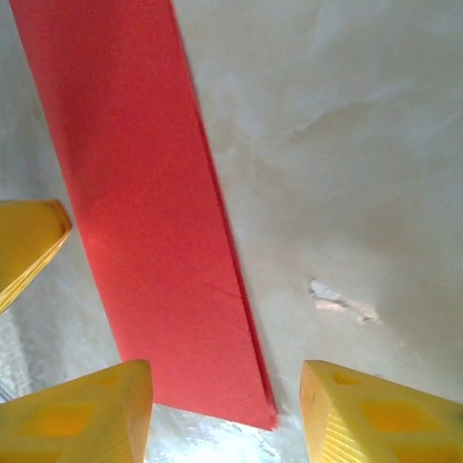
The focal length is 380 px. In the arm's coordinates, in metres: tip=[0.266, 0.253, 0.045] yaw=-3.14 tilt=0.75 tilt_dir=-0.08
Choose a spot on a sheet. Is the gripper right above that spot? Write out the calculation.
Sheet: at (149, 211)
Spot straight below the gripper: (306, 316)
Error right in the picture: about -0.073 m
Error up in the picture: about 0.017 m
Picture right, in the arm's axes = (cos(yaw), sin(yaw)) = (cos(-3.14), sin(-3.14)) = (-1.000, -0.002)
Picture up, in the arm's axes = (-sin(yaw), cos(yaw)) = (0.002, -1.000)
Move = error right * picture right + error up * picture up = -0.073 * (-1.000, -0.002) + 0.017 * (0.002, -1.000) = (0.073, -0.017) m
New position = tip + move = (0.266, 0.253) + (0.073, -0.017) = (0.339, 0.236) m
Distance to move = sqrt(0.073^2 + (-0.017)^2) = 0.075 m
Lined up (within 0.02 m)? 0.075 >= 0.02, so no
